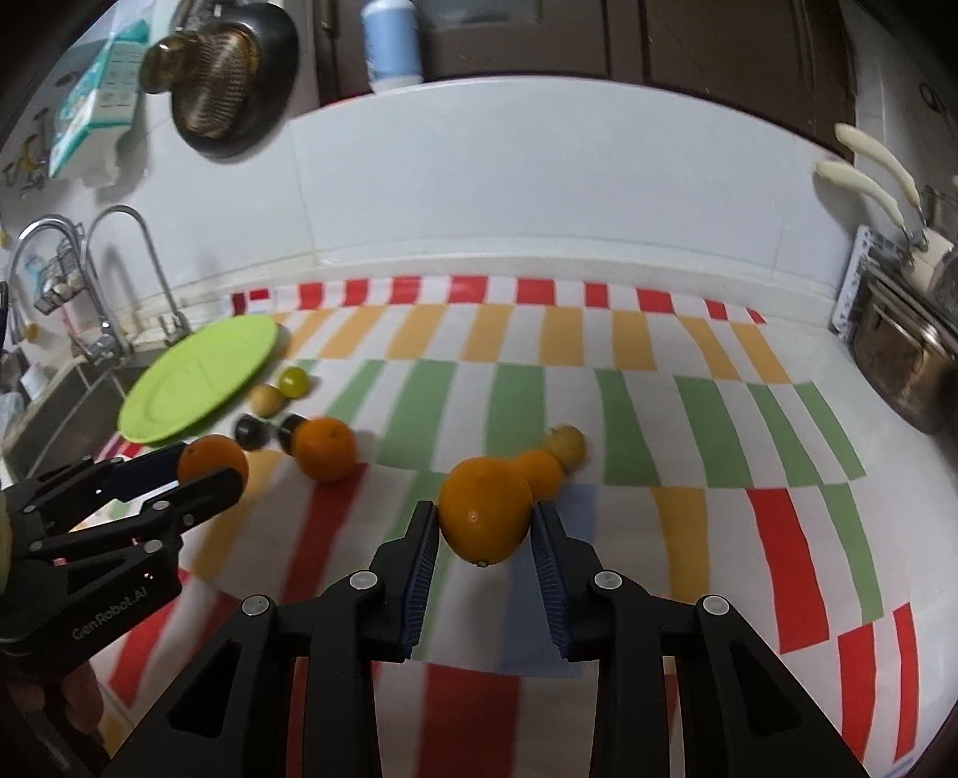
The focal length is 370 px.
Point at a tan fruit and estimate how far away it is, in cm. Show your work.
Location: (567, 444)
Endpoints: (551, 430), (584, 462)
Span in the image = √((584 - 551)² + (462 - 430)²) = 46 px
Real span ≈ 2.6 cm
Depth = focal length · real span / span in the image = 370 · 2.6 / 46 = 20.9 cm
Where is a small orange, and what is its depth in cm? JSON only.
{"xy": [484, 498], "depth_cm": 10.8}
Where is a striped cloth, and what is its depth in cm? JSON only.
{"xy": [723, 476], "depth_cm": 19.8}
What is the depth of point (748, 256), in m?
0.33
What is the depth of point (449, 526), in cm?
11.0
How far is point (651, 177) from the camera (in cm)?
30.3
